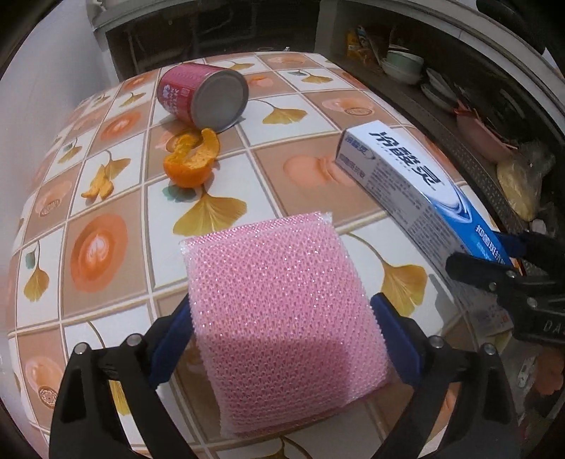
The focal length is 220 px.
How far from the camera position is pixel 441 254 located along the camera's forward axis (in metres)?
0.12

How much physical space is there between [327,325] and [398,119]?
10.64 inches

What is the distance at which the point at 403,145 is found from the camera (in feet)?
0.47

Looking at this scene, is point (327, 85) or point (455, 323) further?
point (327, 85)

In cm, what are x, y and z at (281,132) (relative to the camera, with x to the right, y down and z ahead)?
(-0.1, -10.0, 19.1)

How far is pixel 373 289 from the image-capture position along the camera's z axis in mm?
124

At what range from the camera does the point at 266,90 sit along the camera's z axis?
0.24 meters

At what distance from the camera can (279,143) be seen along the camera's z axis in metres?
0.18

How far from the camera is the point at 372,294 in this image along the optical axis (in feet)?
0.40

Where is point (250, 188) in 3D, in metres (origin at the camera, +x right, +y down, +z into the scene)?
(-0.024, -0.036, 0.156)

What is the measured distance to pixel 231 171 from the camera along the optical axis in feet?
0.54

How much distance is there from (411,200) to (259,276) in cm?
11.2

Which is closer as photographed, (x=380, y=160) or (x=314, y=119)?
(x=380, y=160)

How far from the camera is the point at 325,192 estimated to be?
158 millimetres

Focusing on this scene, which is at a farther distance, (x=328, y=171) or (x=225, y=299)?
(x=328, y=171)

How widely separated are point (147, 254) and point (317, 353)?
4.80 inches

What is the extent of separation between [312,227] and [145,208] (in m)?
0.13
